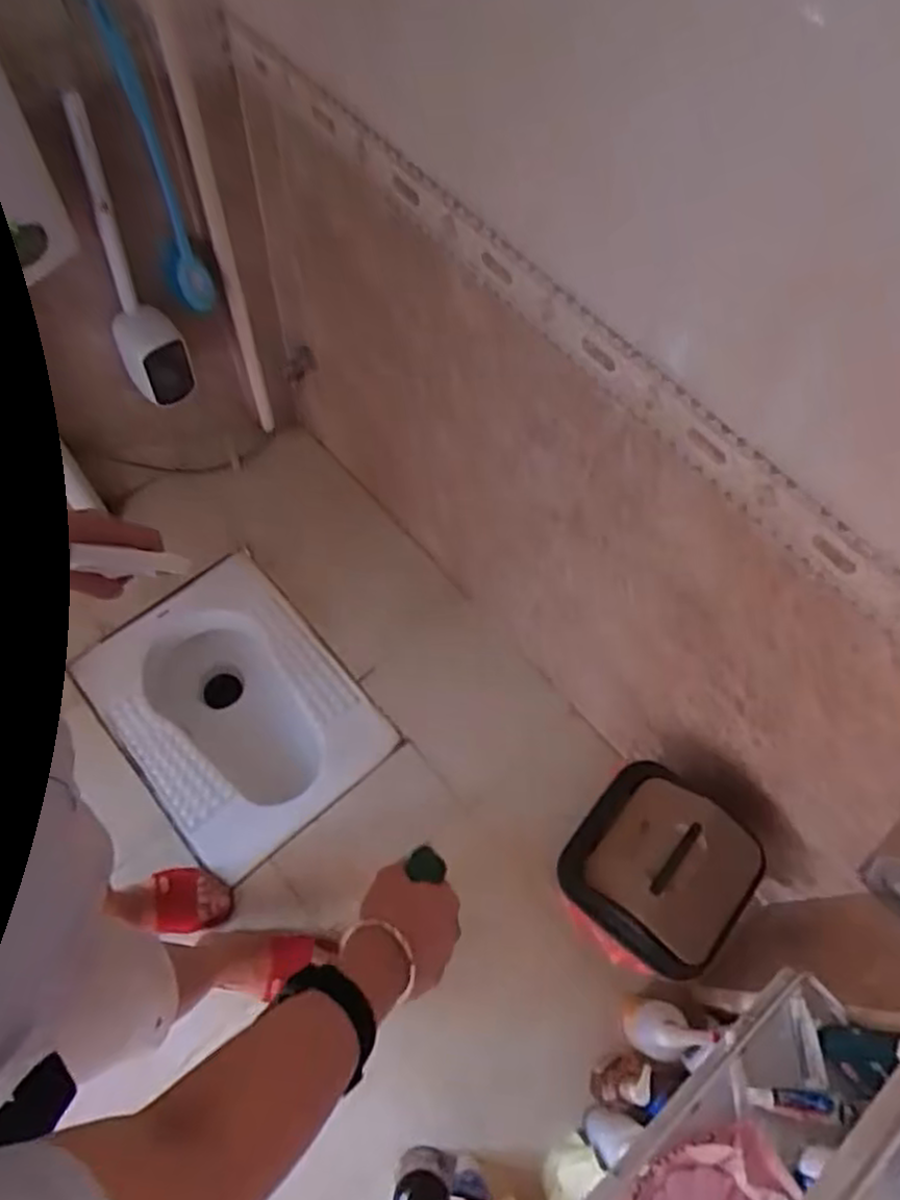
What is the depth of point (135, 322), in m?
1.003
